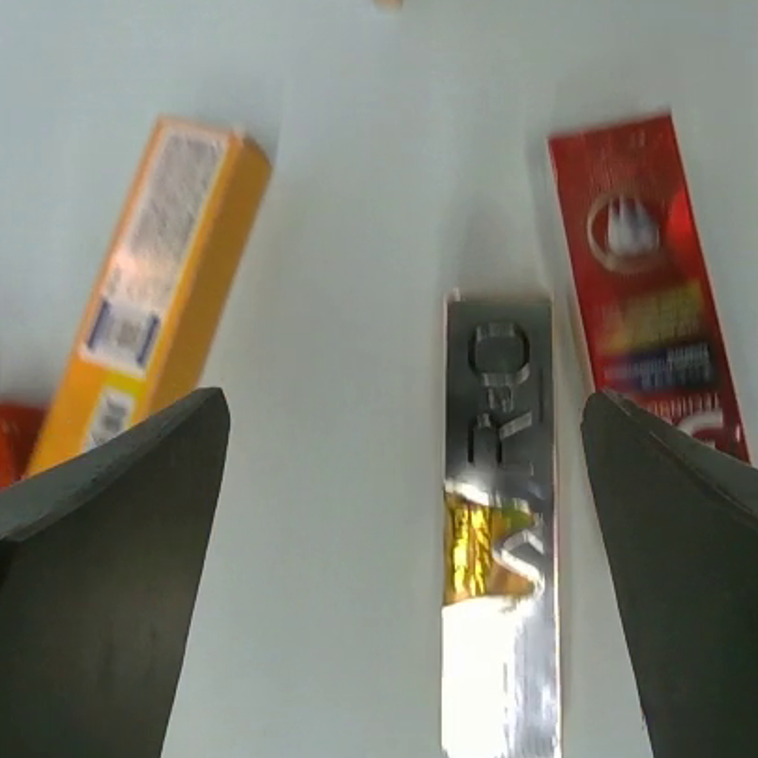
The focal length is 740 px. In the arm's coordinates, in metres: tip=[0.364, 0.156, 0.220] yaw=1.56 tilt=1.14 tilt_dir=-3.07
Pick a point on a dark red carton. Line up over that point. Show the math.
Dark red carton: at (648, 326)
Going straight down, the gripper lands at: (480, 457)
Gap right in the picture ~ 0.071 m
Gap up in the picture ~ 0.052 m
Picture right, in the arm's axes = (cos(yaw), sin(yaw)) = (cos(1.56), sin(1.56)) = (0.011, 1.000)
Picture up, in the arm's axes = (-sin(yaw), cos(yaw)) = (-1.000, 0.011)
Move = gap right * picture right + gap up * picture up = 0.071 * (0.011, 1.000) + 0.052 * (-1.000, 0.011) = (-0.051, 0.072) m
New position = tip + move = (0.364, 0.156) + (-0.051, 0.072) = (0.313, 0.228) m
Distance to move = sqrt((-0.051)**2 + 0.072**2) = 0.088 m
Lined up before moving (within 0.02 m)? 0.088 >= 0.02, so no
